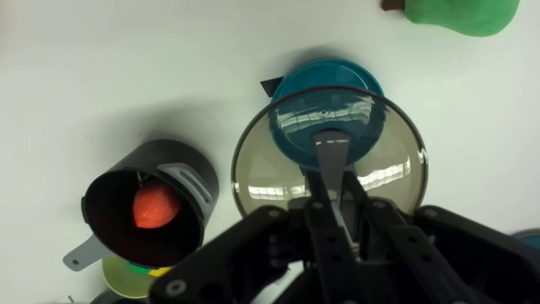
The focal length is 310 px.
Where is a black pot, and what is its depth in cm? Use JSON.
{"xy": [166, 161], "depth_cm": 28.4}
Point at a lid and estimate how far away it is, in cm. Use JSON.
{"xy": [389, 164], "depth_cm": 17.4}
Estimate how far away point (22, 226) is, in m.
0.410
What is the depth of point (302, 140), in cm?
17.5
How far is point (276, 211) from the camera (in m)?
0.121
